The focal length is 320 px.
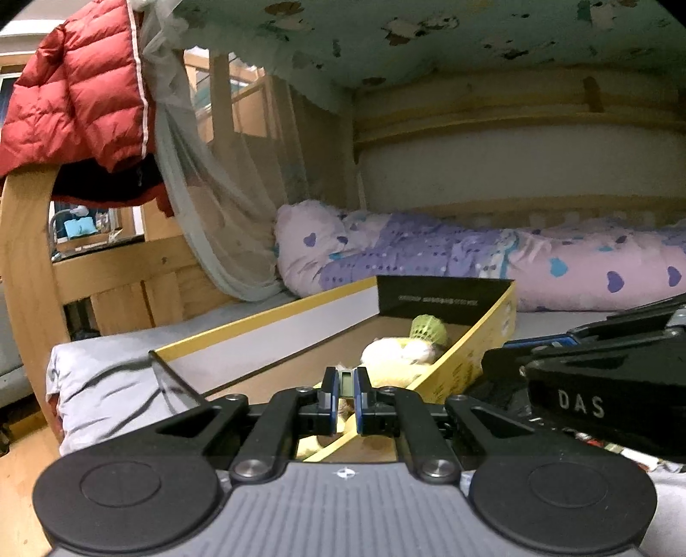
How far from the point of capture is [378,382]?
25.9cm

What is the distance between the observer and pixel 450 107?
1.237 m

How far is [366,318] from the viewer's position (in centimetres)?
71.7

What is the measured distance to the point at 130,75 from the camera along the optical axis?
0.400 m

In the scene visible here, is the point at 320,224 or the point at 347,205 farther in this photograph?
the point at 347,205

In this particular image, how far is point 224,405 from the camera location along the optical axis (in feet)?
0.291

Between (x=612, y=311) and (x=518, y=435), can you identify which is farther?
(x=612, y=311)

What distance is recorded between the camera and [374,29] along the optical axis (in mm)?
763

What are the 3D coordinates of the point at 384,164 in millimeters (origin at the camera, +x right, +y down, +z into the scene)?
(189, -667, 1499)

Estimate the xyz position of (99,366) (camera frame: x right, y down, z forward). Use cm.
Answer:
(-41.1, 11.4, 40.3)

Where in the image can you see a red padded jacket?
(82,94)

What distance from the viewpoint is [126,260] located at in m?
0.572

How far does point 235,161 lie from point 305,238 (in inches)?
12.58

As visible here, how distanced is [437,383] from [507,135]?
140.1 centimetres

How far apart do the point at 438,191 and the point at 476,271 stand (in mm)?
906

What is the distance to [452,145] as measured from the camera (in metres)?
1.325

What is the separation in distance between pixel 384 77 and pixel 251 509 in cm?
145.9

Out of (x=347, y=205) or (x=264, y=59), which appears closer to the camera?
(x=264, y=59)

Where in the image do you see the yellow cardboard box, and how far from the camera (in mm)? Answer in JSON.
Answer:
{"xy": [472, 339], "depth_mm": 336}
